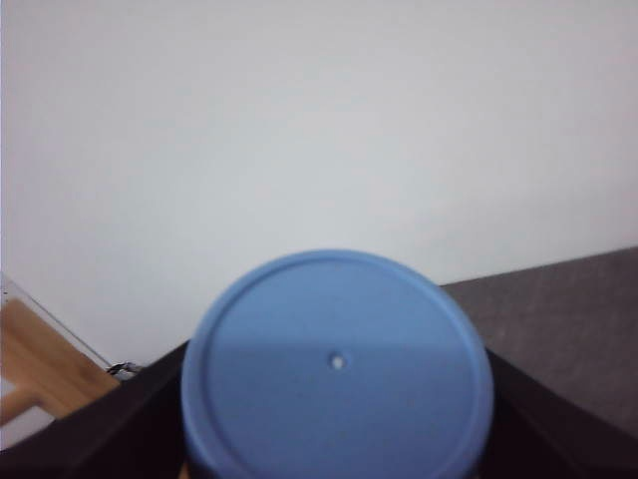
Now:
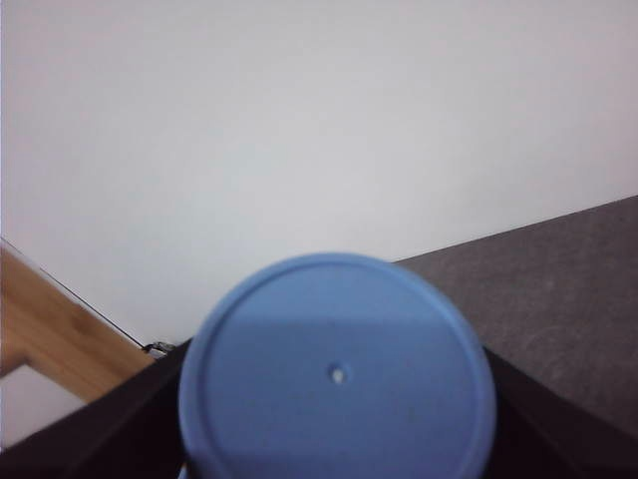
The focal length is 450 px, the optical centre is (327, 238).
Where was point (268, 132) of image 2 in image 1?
[252, 173]
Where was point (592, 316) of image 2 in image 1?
[536, 367]
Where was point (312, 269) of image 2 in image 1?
moved
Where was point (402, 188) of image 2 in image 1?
[374, 233]
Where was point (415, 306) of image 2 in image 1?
moved
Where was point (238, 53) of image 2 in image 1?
[229, 101]
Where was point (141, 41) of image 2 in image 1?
[136, 81]
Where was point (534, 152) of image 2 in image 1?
[493, 212]
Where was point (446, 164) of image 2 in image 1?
[414, 215]
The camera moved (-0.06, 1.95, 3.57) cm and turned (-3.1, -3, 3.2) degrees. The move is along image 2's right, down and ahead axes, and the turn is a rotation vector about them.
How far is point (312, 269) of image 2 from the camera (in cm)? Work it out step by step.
Match in image 1: it moved, so can't triangulate
Depth by eye ≈ 9.8 cm
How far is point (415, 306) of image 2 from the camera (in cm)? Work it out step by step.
Match in image 1: it moved, so can't triangulate
Depth by eye ≈ 9.3 cm
